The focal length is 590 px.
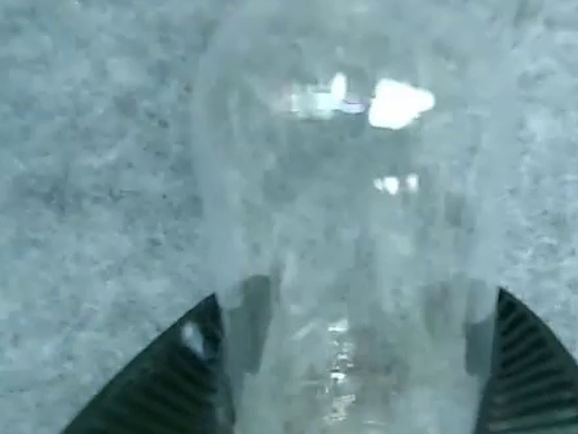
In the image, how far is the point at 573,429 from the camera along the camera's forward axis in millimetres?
81

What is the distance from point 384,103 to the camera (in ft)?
0.328

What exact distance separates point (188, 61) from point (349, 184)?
3.7cm

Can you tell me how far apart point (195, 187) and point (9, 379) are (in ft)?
0.225

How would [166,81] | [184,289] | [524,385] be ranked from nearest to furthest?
[524,385]
[166,81]
[184,289]

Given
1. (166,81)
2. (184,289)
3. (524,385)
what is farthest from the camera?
(184,289)

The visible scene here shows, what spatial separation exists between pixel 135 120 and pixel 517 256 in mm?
80

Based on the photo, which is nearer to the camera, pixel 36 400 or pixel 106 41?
pixel 106 41

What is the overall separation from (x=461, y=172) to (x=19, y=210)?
0.088 meters

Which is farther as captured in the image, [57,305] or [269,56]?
[57,305]

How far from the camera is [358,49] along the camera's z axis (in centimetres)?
9.6

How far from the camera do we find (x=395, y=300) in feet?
0.371

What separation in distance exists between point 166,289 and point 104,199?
2.3 cm

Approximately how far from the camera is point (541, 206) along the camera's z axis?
0.372 ft

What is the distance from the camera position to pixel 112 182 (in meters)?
0.121

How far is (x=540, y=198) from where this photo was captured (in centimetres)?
11.3

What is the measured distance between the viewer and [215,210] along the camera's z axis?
120 mm

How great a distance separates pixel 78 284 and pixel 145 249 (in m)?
0.018

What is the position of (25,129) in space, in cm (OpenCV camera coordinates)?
(-5.0, -1.7, 11.7)

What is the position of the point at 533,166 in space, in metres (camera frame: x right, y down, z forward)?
(0.047, -0.010, 0.110)

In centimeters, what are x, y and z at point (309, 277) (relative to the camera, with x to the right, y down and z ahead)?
(0.4, 1.1, 11.3)

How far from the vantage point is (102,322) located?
0.448 ft
